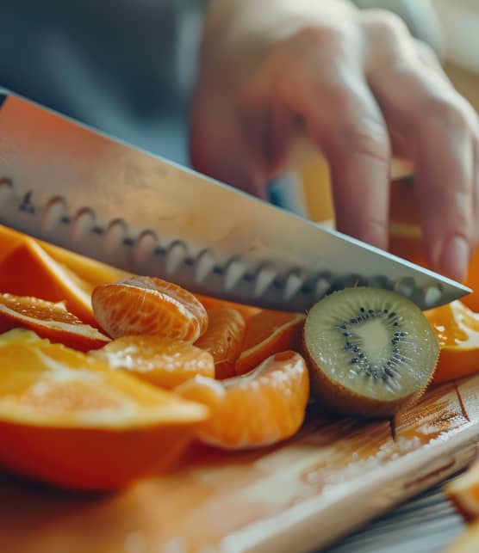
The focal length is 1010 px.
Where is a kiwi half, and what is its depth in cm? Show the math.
Location: (369, 352)
Opposite edges: (307, 321), (429, 381)
Size in pixels = sqrt((429 - 307)^2 + (381 - 321)^2) = 136 px
Physical size: about 5.0 cm
Distance from the camera = focal length * physical size / size in pixels = 1010 * 5.0 / 136 = 37.1 cm
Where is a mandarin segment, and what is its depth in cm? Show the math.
Location: (252, 402)
Opposite edges: (201, 427), (307, 385)
Size in pixels = sqrt((307 - 201)^2 + (427 - 385)^2) = 114 px
Physical size: about 3.7 cm
Distance from the camera = focal length * physical size / size in pixels = 1010 * 3.7 / 114 = 32.8 cm
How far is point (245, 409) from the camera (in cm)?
32.4
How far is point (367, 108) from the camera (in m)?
0.492
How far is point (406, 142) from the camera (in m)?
0.541
